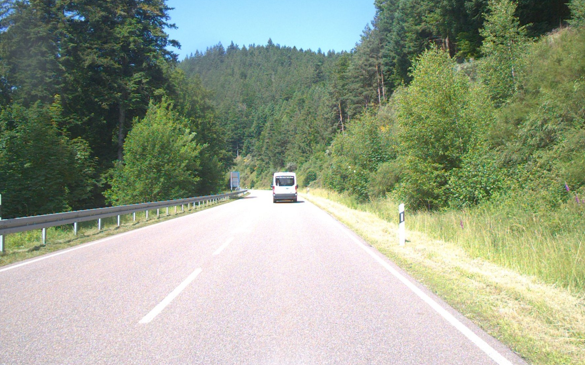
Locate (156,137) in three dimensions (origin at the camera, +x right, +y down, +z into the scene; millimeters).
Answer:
(-9996, -3191, 39656)

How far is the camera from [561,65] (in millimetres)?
20308

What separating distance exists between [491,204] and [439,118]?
4.06m

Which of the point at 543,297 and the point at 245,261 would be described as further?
the point at 245,261

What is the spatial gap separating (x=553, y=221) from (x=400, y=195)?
1640cm

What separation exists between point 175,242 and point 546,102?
1252cm

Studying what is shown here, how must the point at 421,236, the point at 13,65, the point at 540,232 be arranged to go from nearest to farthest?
the point at 540,232 → the point at 421,236 → the point at 13,65

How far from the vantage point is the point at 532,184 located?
16.4 meters

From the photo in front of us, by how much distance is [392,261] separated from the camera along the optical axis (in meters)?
11.0

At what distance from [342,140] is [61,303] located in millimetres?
32437

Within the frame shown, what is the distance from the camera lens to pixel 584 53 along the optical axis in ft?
56.4

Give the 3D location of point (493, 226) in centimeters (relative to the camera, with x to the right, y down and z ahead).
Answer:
(463, 98, 1231)

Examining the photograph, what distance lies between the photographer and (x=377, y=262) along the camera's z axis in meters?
10.8

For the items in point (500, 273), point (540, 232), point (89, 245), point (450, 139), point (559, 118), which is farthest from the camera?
point (450, 139)

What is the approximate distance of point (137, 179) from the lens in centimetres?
3998

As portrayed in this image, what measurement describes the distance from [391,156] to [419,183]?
16.2 metres

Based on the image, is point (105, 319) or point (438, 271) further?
point (438, 271)

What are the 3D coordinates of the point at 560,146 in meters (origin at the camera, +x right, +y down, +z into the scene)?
(8.42, -1.08, 16.71)

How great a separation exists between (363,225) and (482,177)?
431cm

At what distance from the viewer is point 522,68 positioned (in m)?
21.6

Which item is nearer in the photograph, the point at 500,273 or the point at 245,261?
the point at 500,273

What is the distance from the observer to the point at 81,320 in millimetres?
6100

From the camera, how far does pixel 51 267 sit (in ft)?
33.3
